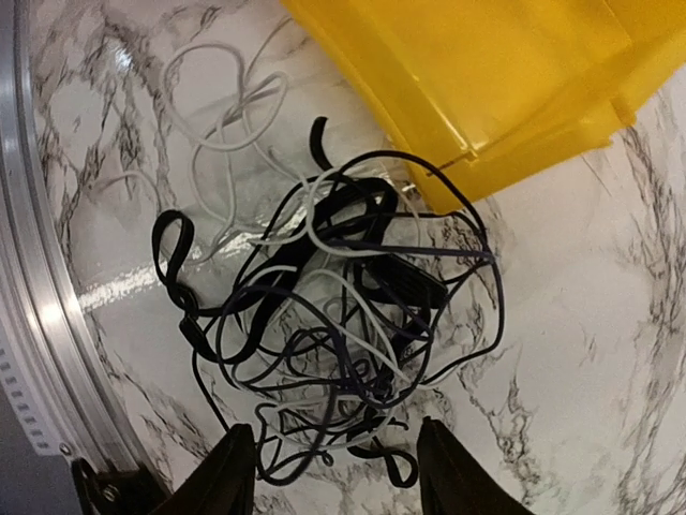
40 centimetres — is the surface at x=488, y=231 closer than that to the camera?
yes
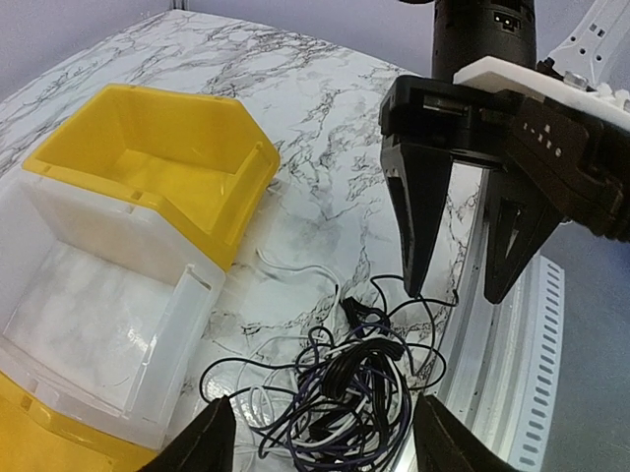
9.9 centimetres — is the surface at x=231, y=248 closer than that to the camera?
no
